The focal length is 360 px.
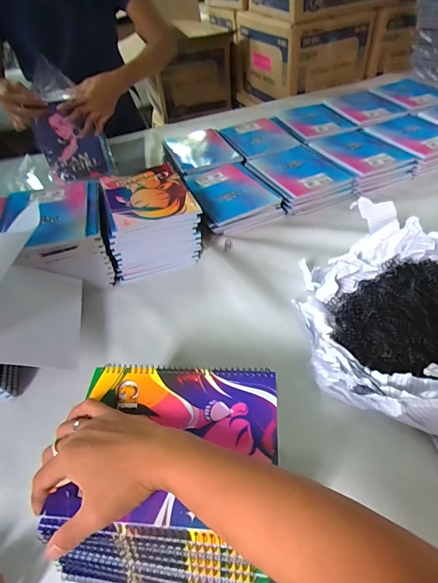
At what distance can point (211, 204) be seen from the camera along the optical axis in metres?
0.739

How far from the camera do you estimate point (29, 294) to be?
50.9cm

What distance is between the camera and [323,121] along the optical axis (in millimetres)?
1000

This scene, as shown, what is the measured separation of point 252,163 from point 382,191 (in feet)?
1.000

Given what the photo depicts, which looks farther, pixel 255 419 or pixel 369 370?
pixel 369 370

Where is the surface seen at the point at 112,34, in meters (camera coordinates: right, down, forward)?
(-0.298, -0.723, 1.022)

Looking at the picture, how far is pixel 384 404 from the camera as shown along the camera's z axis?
15.85 inches

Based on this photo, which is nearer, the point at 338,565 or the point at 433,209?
the point at 338,565

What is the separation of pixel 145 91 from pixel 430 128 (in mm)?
1407

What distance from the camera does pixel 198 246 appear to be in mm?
687

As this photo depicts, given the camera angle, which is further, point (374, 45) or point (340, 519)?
point (374, 45)

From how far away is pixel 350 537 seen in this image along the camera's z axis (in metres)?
0.229

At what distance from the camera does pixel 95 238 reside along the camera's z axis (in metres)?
0.611

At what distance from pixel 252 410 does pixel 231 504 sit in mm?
107

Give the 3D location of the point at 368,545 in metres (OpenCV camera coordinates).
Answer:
(0.092, 0.157, 0.225)

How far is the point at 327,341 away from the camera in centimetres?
48.9

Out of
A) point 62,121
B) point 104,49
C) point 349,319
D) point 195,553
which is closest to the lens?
point 195,553

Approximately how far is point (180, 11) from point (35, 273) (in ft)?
5.261

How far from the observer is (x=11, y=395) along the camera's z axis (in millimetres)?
512

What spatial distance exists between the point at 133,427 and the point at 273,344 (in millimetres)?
286

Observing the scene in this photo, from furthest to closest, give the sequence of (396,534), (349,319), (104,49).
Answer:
1. (104,49)
2. (349,319)
3. (396,534)

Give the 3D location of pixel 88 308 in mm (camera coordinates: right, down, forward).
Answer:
(-214, 28, 598)

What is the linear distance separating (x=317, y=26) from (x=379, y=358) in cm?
120.9
